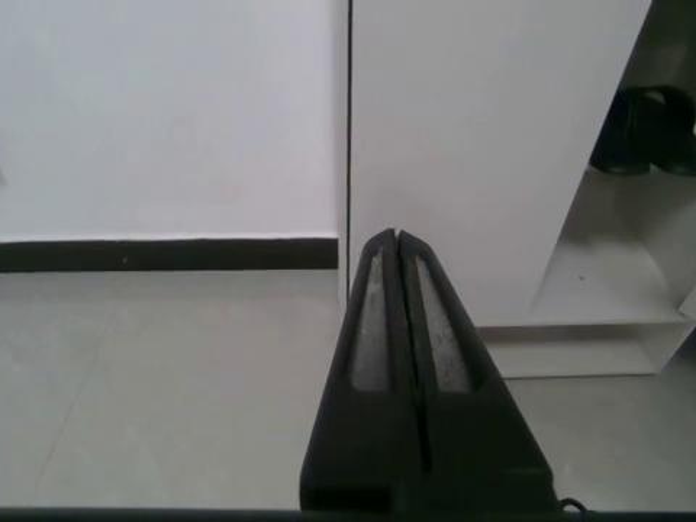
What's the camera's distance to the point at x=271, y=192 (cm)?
The depth is 72.8 cm.
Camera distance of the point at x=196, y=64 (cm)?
The camera is 60.6 cm from the point at x=196, y=64.
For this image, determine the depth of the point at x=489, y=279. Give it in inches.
Approximately 21.2 in.
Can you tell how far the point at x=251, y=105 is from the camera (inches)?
Estimated at 25.2 in.
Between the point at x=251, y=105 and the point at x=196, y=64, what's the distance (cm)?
Best guess: 8.3 cm.
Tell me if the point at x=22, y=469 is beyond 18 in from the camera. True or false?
True
